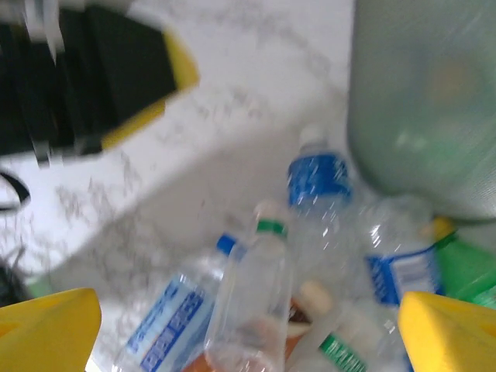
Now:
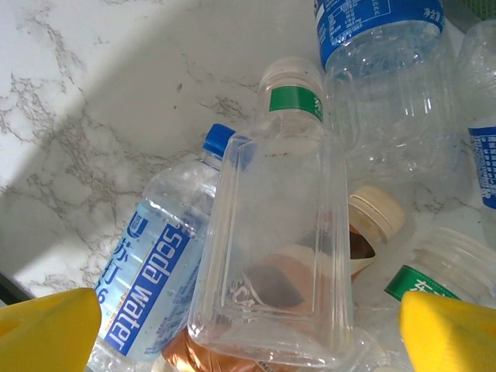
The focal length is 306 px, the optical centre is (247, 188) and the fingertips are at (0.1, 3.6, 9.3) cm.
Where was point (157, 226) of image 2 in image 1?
[183, 294]
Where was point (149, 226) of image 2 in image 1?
[177, 293]
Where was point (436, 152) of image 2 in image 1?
[345, 266]
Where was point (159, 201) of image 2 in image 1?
[185, 277]
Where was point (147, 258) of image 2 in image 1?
[174, 314]
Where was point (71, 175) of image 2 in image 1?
[120, 252]
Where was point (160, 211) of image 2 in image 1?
[185, 284]
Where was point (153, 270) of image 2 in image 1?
[177, 322]
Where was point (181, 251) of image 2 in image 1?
[195, 311]
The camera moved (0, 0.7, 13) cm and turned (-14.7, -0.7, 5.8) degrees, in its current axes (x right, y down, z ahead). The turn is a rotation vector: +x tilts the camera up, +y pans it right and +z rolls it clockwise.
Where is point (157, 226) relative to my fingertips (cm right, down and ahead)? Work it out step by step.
Same point in image 1: (183, 294)
Lens distortion: small
Without the rotation = (183, 294) rotated by (14.7, 0.7, -5.8) degrees = (197, 217)
Parallax in x = 197 − 157 = 40 px
Pixels from centre = 197 − 247 = -50 px
Depth = (focal length × move right − pixels from centre × move ahead) / parallax = (306 × 0 − (-50) × 13) / 40 = (0 − (-650)) / 40 = 650 / 40 = 16.2 cm
Right of the camera = (x − centre x) × depth / focal length = (157 − 247) × 16.2 / 306 = -4.8 cm
Down from the camera = (y − centre y) × depth / focal length = (226 − 188) × 16.2 / 306 = 2.0 cm
From the fingertips = (right, down, depth) − fingertips = (-4.8, 2.0, 16.2) − (0.1, 3.6, 9.3) = (-4.9, -1.6, 6.9) cm
Between the fingers? no
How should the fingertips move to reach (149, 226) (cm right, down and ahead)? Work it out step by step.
Same point in image 1: (177, 293)
Lens distortion: small
Without the rotation = (177, 293) rotated by (14.7, 0.7, -5.8) degrees = (191, 217)
Parallax in x = 191 − 149 = 42 px
Pixels from centre = 191 − 247 = -56 px
Depth = (focal length × move right − pixels from centre × move ahead) / parallax = (306 × 0 − (-56) × 13) / 42 = (0 − (-728)) / 42 = 728 / 42 = 17.3 cm
Right of the camera = (x − centre x) × depth / focal length = (149 − 247) × 17.3 / 306 = -5.5 cm
Down from the camera = (y − centre y) × depth / focal length = (226 − 188) × 17.3 / 306 = 2.1 cm
From the fingertips = (right, down, depth) − fingertips = (-5.5, 2.1, 17.3) − (0.1, 3.6, 9.3) = (-5.6, -1.5, 8.0) cm
Between the fingers? no
